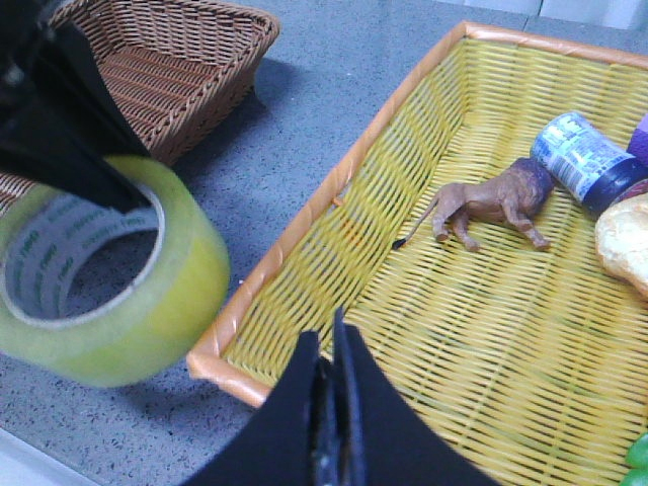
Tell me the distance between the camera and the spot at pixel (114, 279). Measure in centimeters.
37 centimeters
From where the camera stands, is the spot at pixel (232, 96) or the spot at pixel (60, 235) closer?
The spot at pixel (60, 235)
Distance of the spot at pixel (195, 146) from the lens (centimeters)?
47 centimeters
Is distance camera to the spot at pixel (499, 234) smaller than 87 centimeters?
Yes
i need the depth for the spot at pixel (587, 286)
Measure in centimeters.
34 centimeters
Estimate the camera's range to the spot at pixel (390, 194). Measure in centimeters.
38 centimeters
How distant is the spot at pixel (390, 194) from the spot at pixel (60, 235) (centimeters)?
22 centimeters
